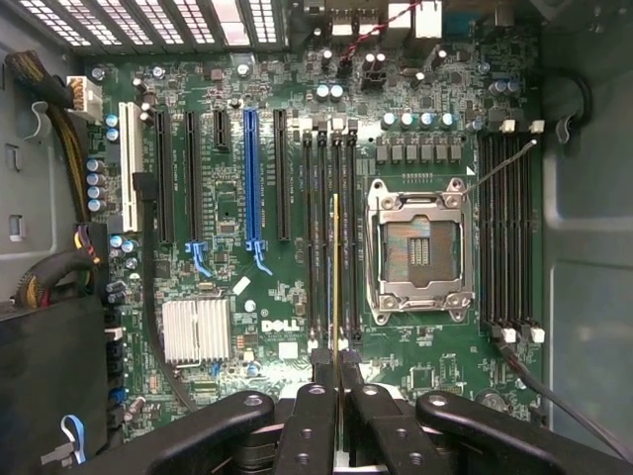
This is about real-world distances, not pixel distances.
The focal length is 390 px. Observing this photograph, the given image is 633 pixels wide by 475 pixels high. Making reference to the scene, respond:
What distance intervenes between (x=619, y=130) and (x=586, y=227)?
0.196 ft

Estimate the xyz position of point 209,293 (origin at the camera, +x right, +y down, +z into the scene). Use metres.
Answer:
(-0.075, 0.036, 0.276)

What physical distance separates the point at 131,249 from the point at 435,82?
244mm

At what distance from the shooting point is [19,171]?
217mm

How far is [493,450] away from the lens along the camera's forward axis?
0.289 ft

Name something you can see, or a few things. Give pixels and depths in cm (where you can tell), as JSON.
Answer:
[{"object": "ram", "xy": [336, 287]}, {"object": "motherboard", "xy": [229, 212], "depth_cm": 27.5}]

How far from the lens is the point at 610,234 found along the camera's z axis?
22.4cm

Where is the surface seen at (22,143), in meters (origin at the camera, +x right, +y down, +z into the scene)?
(-0.167, -0.056, 0.220)

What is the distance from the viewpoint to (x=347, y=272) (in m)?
0.276

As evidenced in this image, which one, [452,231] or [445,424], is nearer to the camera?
[445,424]

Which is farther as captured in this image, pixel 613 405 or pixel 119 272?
pixel 119 272

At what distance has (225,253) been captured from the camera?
0.275m

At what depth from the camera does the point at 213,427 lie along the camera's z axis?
88 millimetres

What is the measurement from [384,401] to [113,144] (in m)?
0.251

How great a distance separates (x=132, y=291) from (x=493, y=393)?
0.886 feet

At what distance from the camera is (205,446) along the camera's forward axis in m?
0.086

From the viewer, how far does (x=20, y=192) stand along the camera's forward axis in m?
0.217
